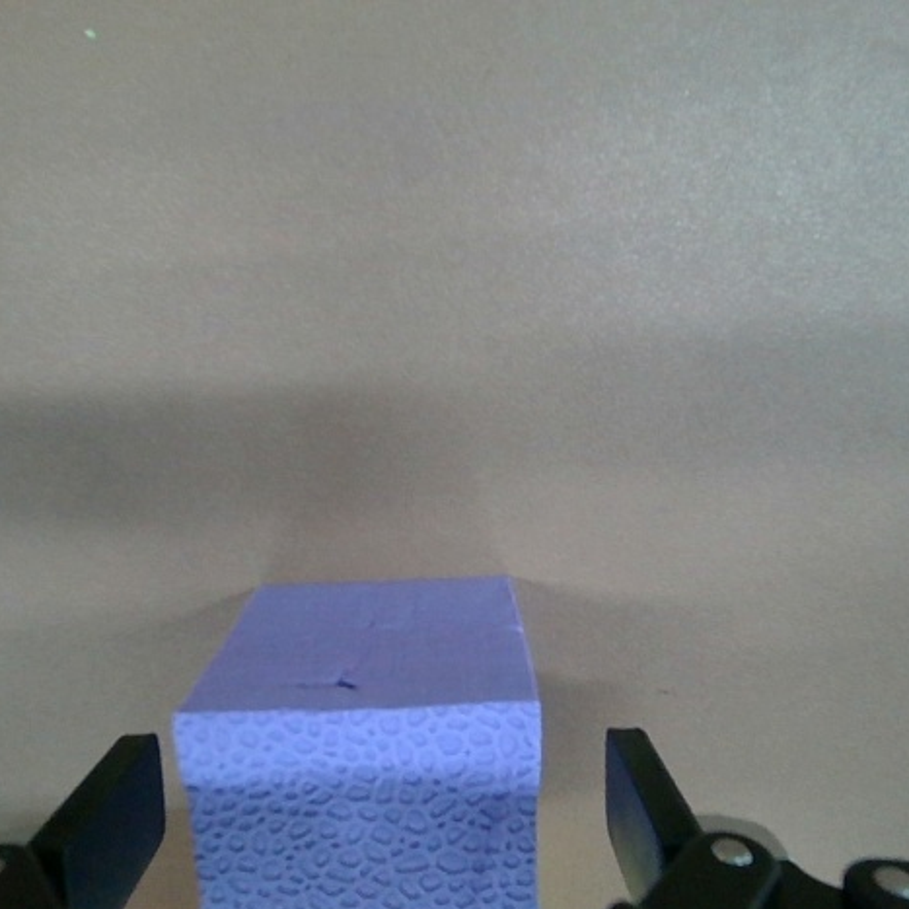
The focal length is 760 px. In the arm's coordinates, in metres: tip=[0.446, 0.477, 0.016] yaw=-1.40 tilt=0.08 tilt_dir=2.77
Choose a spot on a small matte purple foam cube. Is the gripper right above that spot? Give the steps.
Small matte purple foam cube: at (359, 734)
Spot straight below the gripper: (385, 744)
Error right in the picture ≈ 0.001 m
Error up in the picture ≈ 0.027 m
Picture right, in the arm's axes = (cos(yaw), sin(yaw)) = (cos(-1.40), sin(-1.40)) = (0.170, -0.985)
Picture up, in the arm's axes = (-sin(yaw), cos(yaw)) = (0.985, 0.170)
Move = error right * picture right + error up * picture up = 0.001 * (0.170, -0.985) + 0.027 * (0.985, 0.170) = (0.027, 0.004) m
New position = tip + move = (0.446, 0.477) + (0.027, 0.004) = (0.473, 0.481) m
Length of the move = sqrt(0.027^2 + 0.004^2) = 0.027 m
Lined up (within 0.02 m)? 0.027 >= 0.02, so no
